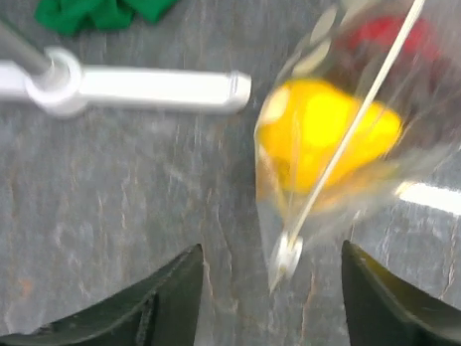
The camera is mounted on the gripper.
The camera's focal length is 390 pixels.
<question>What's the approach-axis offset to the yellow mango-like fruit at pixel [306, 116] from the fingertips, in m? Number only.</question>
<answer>0.111</answer>
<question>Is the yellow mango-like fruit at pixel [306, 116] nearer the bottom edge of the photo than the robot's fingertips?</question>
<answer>no</answer>
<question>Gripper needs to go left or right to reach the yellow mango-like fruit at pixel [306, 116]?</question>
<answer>right</answer>
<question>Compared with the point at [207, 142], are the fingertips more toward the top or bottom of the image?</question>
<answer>bottom</answer>
